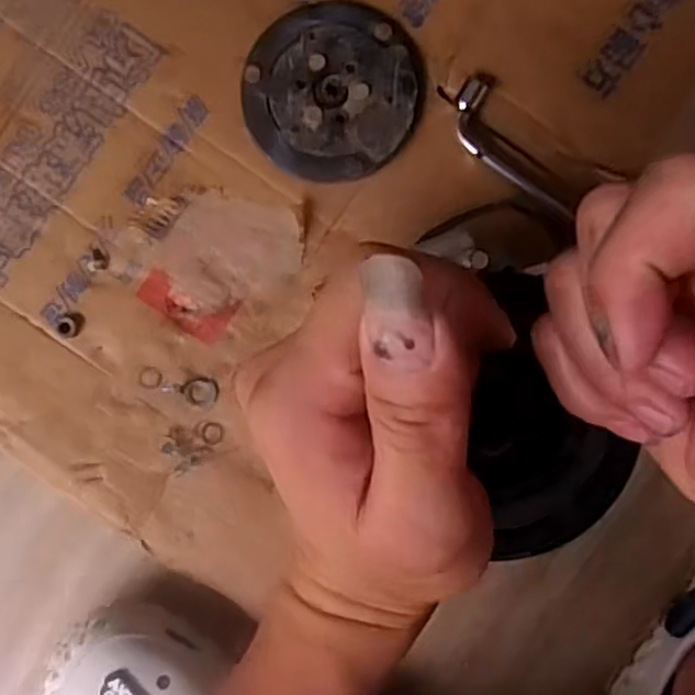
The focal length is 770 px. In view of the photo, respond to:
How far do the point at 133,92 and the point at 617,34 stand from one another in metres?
0.284

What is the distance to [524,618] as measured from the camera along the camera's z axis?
0.489m

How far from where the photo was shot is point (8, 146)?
453 mm

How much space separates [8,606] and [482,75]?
43.3 centimetres

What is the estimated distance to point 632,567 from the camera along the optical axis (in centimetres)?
49.3

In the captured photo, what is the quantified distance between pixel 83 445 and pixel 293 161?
8.19 inches

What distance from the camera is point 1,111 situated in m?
0.454

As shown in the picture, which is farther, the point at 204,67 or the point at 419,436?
the point at 204,67

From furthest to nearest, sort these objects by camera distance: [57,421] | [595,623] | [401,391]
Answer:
[595,623] > [57,421] > [401,391]

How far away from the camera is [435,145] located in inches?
18.27

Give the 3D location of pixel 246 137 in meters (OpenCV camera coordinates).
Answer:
(-0.061, -0.123, 0.462)

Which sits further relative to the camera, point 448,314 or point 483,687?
point 483,687

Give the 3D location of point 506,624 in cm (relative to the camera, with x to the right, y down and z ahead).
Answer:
(9.9, 17.5, 48.6)

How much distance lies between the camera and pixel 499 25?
471 mm

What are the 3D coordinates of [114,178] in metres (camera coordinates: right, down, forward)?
(-0.139, -0.100, 0.459)

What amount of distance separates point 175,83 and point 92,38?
2.14 inches

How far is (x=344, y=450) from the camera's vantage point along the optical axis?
0.632 feet

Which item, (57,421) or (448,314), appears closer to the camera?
(448,314)

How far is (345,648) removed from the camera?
0.731 ft

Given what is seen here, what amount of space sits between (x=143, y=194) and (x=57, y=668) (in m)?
0.277

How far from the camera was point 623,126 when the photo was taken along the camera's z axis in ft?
1.533

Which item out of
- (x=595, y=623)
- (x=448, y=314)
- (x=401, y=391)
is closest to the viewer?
(x=401, y=391)

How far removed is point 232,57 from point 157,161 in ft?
0.246
